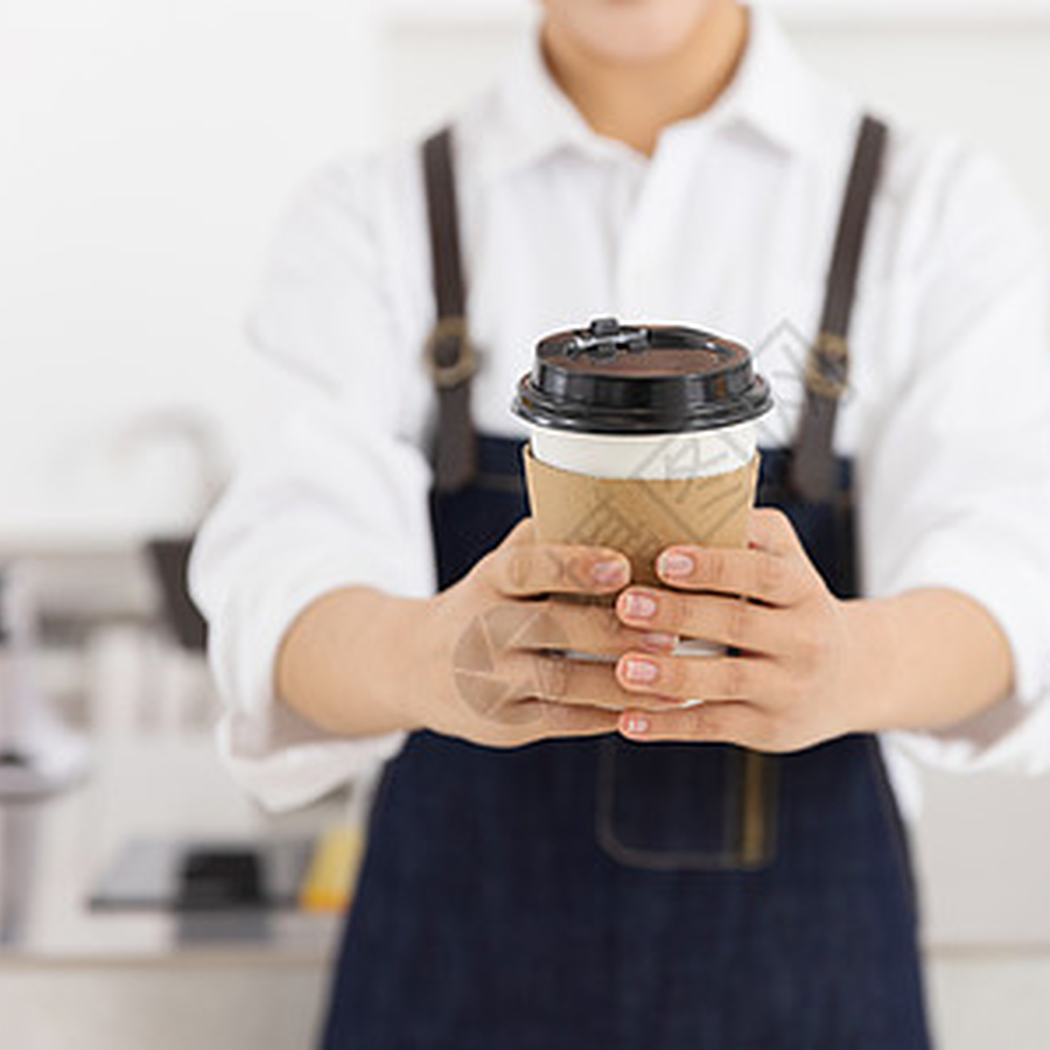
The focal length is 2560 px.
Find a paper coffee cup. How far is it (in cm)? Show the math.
Location: (642, 439)
Edges: (547, 337), (743, 544)
Span in pixels = √((743 - 547)² + (544 - 337)²) = 285 px
Real span ≈ 10.4 cm
Depth = focal length × real span / span in pixels = 2560 × 10.4 / 285 = 93.4 cm
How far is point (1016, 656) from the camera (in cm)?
131.1
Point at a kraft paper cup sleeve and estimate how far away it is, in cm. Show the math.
Location: (642, 512)
Edges: (530, 505), (747, 512)
Span in pixels = √((747 - 530)² + (512 - 505)²) = 217 px
Real span ≈ 8.0 cm
Depth = focal length × real span / span in pixels = 2560 × 8.0 / 217 = 94.4 cm
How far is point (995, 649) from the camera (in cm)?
131.6
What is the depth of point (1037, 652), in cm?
131.2
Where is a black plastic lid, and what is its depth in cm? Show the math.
Location: (638, 383)
Edges: (519, 379), (768, 386)
Span in pixels = √((768 - 519)² + (386 - 379)²) = 249 px
Real span ≈ 9.0 cm
Depth = focal length × real span / span in pixels = 2560 × 9.0 / 249 = 92.5 cm
